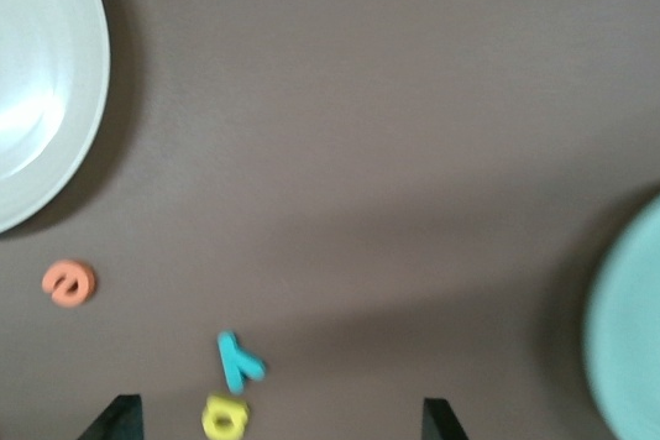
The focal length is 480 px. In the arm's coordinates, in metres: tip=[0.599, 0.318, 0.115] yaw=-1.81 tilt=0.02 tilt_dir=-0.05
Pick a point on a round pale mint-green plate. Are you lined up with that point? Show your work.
Round pale mint-green plate: pixel (649, 308)
Where the gripper would land: (299, 315)
Offset right in the picture ≈ 0.209 m
Offset up in the picture ≈ 0.001 m
Picture right, in the arm's axes = (cos(yaw), sin(yaw)) = (cos(-1.81), sin(-1.81)) = (-0.237, -0.972)
Picture up, in the arm's axes = (-sin(yaw), cos(yaw)) = (0.972, -0.237)
Move = offset right · picture right + offset up · picture up = 0.209 · (-0.237, -0.972) + 0.001 · (0.972, -0.237) = (-0.049, -0.203) m
Target = tip + move = (0.599, 0.318) + (-0.049, -0.203) = (0.550, 0.115) m
Length of the move = √((-0.049)² + (-0.203)²) = 0.209 m
Lined up (within 0.02 m)? 0.209 ≥ 0.02, so no
